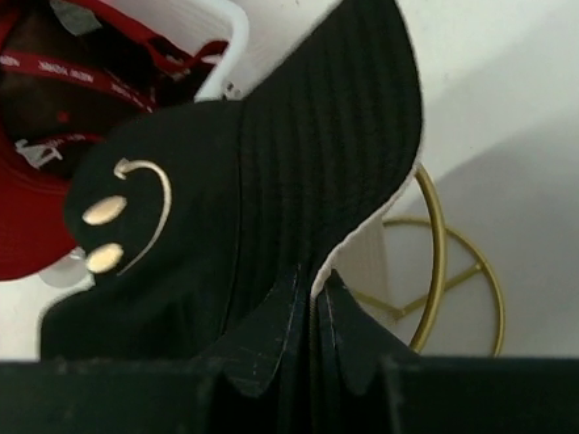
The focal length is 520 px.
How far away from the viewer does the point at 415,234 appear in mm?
380

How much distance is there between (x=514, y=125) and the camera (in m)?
0.36

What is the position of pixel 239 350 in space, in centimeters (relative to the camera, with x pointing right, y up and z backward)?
(-0.8, -2.2, -8.6)

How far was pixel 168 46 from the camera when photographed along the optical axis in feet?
1.39

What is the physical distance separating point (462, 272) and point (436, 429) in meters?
0.34

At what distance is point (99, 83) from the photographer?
398 mm

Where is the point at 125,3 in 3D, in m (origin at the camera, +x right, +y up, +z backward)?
(-0.164, 0.215, -0.519)

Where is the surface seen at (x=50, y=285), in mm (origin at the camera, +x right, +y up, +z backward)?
(-257, -73, -567)

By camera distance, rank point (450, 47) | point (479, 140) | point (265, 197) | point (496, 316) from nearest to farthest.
point (265, 197) → point (496, 316) → point (479, 140) → point (450, 47)

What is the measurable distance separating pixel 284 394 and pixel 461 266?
30.8 cm

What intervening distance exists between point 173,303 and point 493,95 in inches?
11.99

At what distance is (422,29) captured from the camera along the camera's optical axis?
0.43 meters

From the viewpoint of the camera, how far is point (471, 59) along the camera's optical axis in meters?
0.40

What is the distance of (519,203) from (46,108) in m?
0.35

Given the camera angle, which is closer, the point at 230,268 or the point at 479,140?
the point at 230,268

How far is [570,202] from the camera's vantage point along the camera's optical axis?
33.2 centimetres

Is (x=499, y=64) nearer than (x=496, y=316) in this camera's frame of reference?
No

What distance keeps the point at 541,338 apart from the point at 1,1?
1.443 feet

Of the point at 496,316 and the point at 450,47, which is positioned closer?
the point at 496,316

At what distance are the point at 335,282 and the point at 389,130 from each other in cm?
5.3

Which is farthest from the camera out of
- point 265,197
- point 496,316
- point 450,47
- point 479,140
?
point 450,47

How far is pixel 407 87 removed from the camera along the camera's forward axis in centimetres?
15.3

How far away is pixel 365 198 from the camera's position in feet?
0.49
